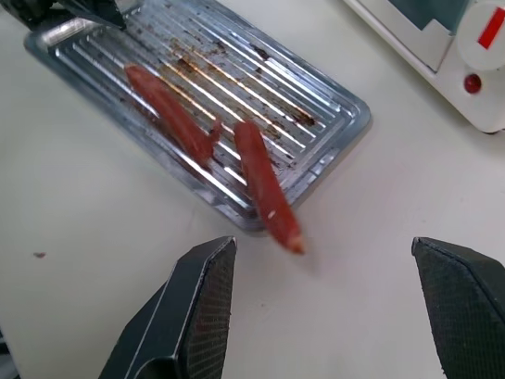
Looking at this photo, what's the depth of the red sausage at pixel 274,210? Give it in inches. Roughly is fine. Just the number.
8
